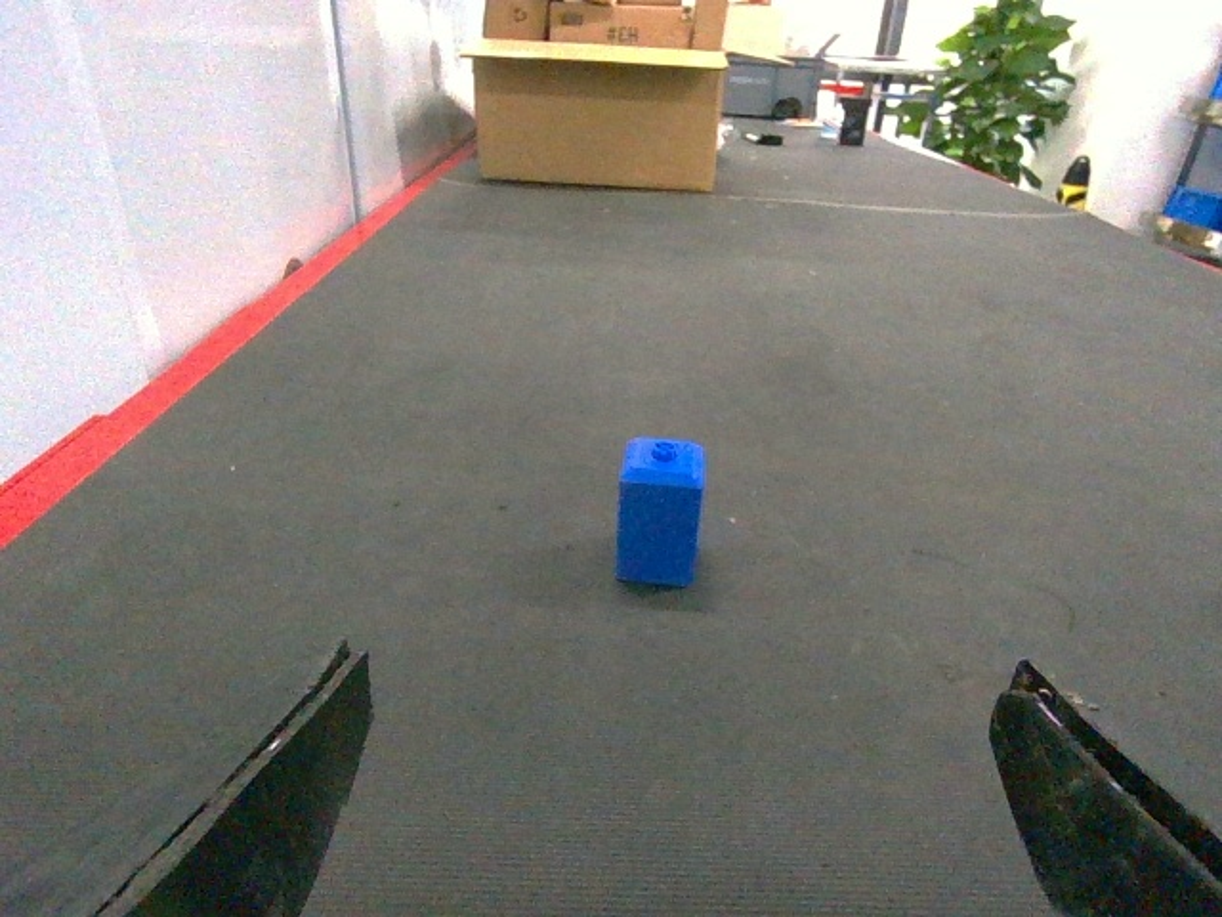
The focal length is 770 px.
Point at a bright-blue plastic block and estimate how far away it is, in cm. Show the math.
Pixel: (663, 469)
Opposite edges: (653, 584), (665, 439)
Size in pixels = √((665 - 653)² + (584 - 439)²) = 145 px
Physical size ≈ 8.4 cm
Distance = focal length × physical size / size in pixels = 770 × 8.4 / 145 = 44.6 cm
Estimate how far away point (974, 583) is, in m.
0.461
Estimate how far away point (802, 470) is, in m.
0.569
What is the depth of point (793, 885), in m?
0.299
